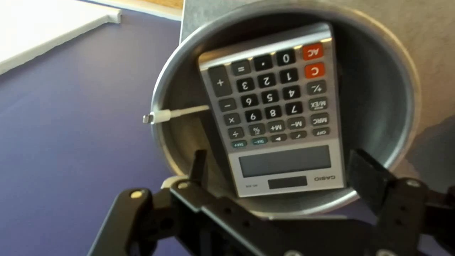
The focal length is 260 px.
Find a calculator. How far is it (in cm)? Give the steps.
Position in the image: (269, 75)
Opposite edges: (214, 116), (338, 104)
Size in pixels = √((338 - 214)² + (116 - 104)²) = 125 px
True size ≈ 10.3 cm
Distance from the camera = focal length · true size / size in pixels = 260 · 10.3 / 125 = 21.4 cm
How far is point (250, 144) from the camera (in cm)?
24.0
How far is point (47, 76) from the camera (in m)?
0.448
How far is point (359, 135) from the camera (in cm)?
23.3
